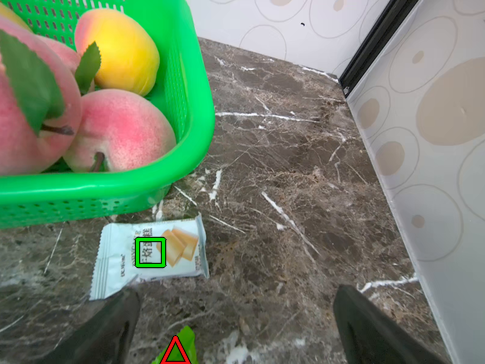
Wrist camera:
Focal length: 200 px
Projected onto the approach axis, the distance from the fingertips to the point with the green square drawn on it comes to 6cm.
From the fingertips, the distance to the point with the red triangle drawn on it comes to 9cm.
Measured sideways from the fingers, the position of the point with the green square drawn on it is 7cm to the left.
